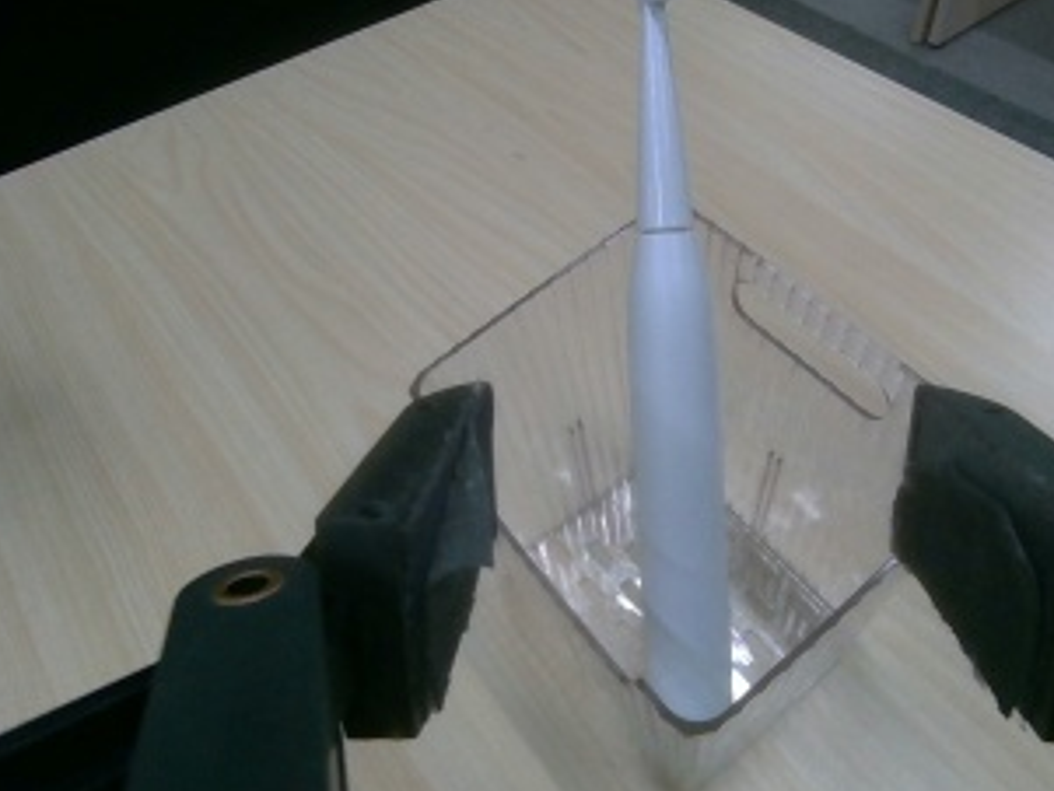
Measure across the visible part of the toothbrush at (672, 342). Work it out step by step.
True size ≈ 2.1 cm
Endpoints: (632, 345), (713, 340)
Apparent size = sqrt((713 - 632)^2 + (345 - 340)^2) = 81 px
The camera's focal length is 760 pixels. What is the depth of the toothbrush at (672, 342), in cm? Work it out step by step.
Distance = focal length * true size / apparent size = 760 * 2.1 / 81 = 19.7 cm
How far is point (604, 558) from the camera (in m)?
0.27
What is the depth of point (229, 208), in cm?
39.8
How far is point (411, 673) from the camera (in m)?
0.07
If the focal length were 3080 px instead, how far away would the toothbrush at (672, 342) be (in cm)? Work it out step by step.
Distance = focal length * true size / apparent size = 3080 * 2.1 / 81 = 79.9 cm
